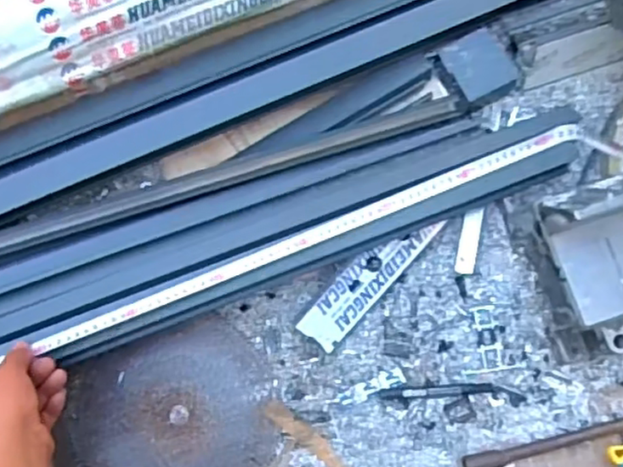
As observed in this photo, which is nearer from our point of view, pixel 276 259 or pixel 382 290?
pixel 276 259

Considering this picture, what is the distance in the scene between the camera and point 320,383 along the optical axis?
0.745 m

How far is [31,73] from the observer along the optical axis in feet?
2.319

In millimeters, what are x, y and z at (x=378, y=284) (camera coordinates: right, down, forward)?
(75, 64, 764)

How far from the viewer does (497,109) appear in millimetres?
823

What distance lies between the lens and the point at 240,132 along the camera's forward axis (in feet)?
2.633

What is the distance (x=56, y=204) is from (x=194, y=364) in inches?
10.23

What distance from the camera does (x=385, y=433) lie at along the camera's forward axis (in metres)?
0.731

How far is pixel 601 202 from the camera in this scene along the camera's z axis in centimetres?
65.8

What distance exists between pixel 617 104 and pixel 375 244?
0.330 meters

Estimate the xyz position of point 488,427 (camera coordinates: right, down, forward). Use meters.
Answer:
(0.202, 0.229, 0.741)

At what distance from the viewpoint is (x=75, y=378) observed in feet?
2.415

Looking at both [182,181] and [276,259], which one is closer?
[276,259]

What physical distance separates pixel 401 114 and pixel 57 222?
42.8cm

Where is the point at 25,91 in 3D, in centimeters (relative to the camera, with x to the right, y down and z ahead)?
(-32.0, -15.4, 71.5)

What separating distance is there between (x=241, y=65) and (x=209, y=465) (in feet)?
1.595

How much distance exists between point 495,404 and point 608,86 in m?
0.401

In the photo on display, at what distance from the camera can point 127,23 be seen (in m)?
0.721

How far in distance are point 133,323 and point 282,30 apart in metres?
0.402

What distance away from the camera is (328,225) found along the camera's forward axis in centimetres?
70.8
